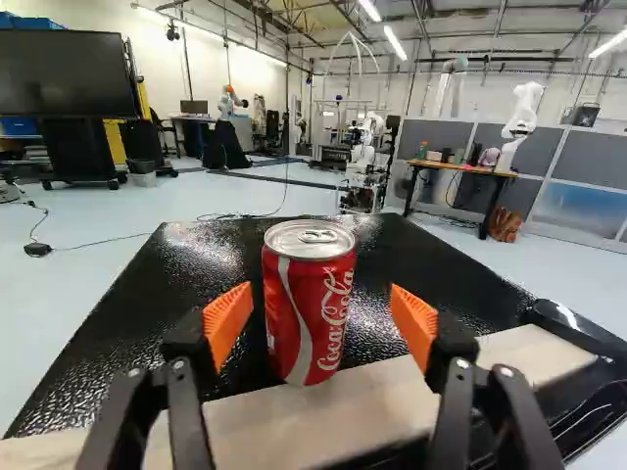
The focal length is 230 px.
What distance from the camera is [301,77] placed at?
7.471 m

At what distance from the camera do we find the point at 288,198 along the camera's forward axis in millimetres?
3455

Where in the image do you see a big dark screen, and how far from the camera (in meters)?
(65,74), 2.469 meters

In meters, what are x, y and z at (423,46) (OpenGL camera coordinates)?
(2.801, 5.630, -6.524)

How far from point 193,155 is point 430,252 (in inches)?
298.05

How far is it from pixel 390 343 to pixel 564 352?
0.155 meters

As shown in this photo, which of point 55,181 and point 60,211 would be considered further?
point 55,181

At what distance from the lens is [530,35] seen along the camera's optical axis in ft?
19.149

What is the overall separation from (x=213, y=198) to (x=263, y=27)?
20.763 ft

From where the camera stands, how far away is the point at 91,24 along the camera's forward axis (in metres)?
4.076

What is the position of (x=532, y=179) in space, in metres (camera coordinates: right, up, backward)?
(2.474, 0.792, -2.765)

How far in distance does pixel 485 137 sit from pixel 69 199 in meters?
5.023

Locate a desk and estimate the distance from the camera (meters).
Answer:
(461, 168), 2.575 meters

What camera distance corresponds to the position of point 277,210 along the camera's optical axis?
2920 mm

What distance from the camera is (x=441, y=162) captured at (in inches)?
115.24

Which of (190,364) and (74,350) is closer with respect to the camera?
(190,364)

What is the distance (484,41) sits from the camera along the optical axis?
20.501ft

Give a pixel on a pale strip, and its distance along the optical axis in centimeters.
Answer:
[383,407], 15.7 centimeters

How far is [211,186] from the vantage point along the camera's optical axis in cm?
374.5
